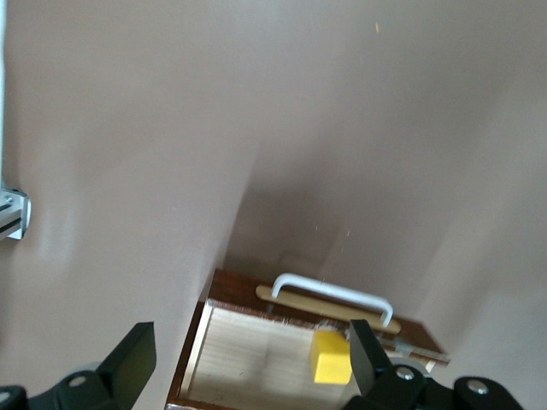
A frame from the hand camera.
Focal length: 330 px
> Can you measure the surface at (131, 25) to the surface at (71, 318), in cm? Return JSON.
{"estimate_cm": 51.6}
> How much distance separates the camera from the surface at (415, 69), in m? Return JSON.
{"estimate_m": 0.478}
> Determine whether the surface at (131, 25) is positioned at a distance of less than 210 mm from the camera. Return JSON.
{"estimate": false}
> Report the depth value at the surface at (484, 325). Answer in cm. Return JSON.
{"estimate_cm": 64.3}
